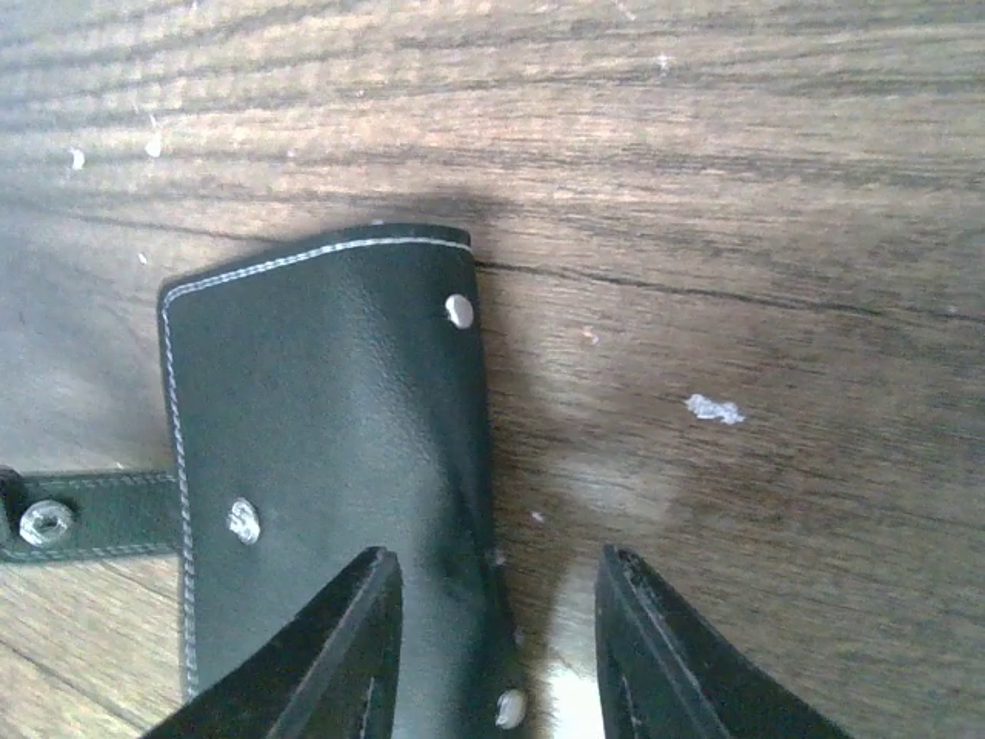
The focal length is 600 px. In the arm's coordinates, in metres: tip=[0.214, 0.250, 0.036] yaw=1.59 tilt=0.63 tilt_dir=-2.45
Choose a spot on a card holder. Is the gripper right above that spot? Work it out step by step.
Card holder: pixel (325, 447)
Where the gripper would land: (550, 551)
Gap right in the image ~ -0.036 m
Gap up in the image ~ 0.021 m
Image right, in the arm's axes = (cos(yaw), sin(yaw)) = (cos(1.59), sin(1.59)) = (-0.019, 1.000)
Image up, in the arm's axes = (-sin(yaw), cos(yaw)) = (-1.000, -0.019)
Move = gap right * image right + gap up * image up = -0.036 * (-0.019, 1.000) + 0.021 * (-1.000, -0.019) = (-0.020, -0.036) m
New position = tip + move = (0.214, 0.250) + (-0.020, -0.036) = (0.194, 0.214) m
Length of the move = sqrt((-0.020)**2 + (-0.036)**2) = 0.041 m
Lined up (within 0.02 m)? 0.041 >= 0.02, so no
